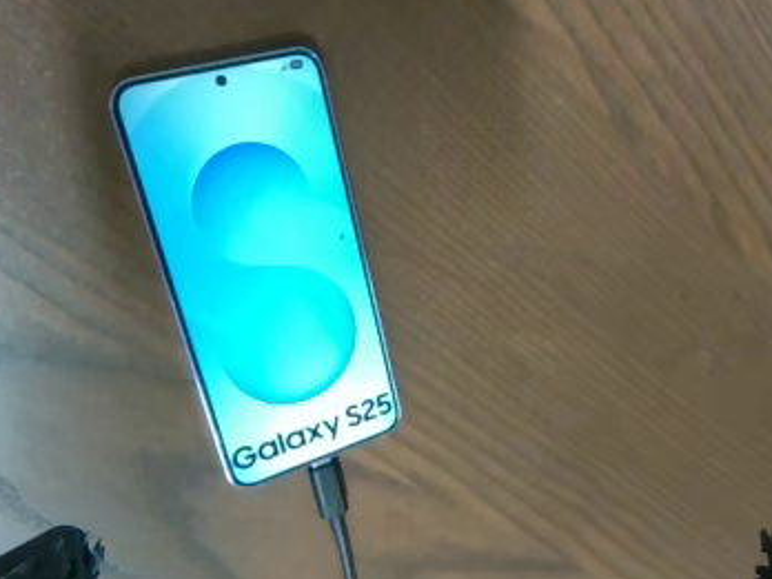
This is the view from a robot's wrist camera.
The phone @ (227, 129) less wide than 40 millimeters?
no
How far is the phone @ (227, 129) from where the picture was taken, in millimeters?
Roughly 235 millimeters.
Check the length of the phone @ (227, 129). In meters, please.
0.144 meters, roughly.
